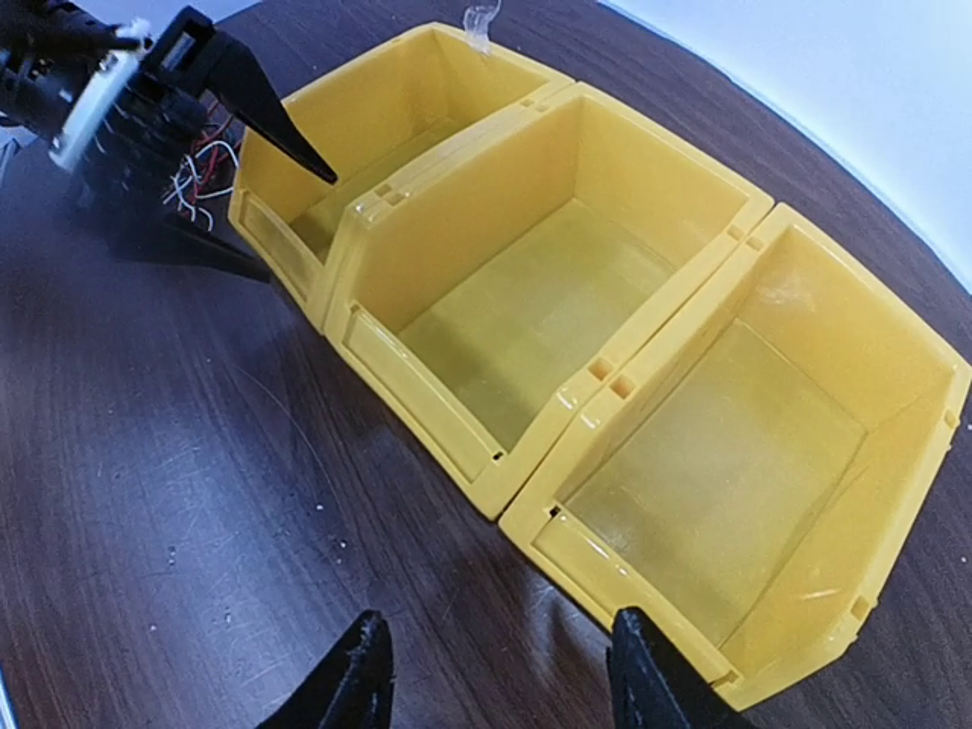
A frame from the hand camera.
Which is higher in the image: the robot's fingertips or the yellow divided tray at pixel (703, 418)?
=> The yellow divided tray at pixel (703, 418) is higher in the image.
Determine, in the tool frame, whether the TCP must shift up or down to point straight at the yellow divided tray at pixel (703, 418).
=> You'd move down.
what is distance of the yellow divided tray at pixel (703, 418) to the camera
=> About 0.236 m from the camera.
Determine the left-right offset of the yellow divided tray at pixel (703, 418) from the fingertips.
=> Something like 0.100 m right.
